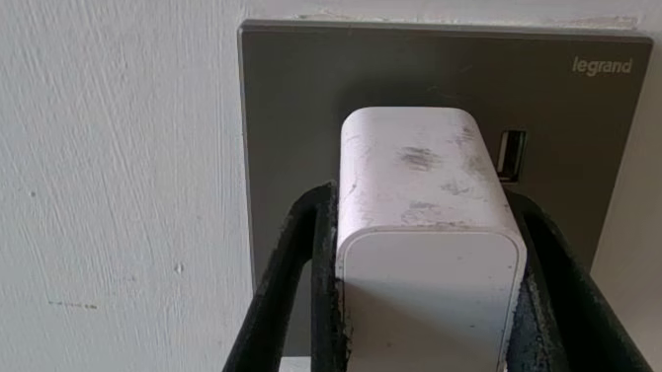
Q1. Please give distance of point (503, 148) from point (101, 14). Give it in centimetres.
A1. 9.1

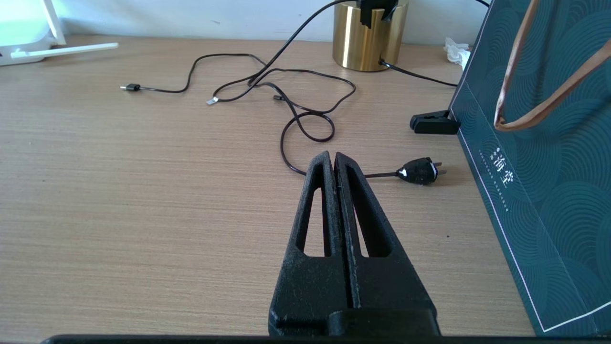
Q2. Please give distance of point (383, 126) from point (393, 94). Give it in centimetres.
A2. 8.7

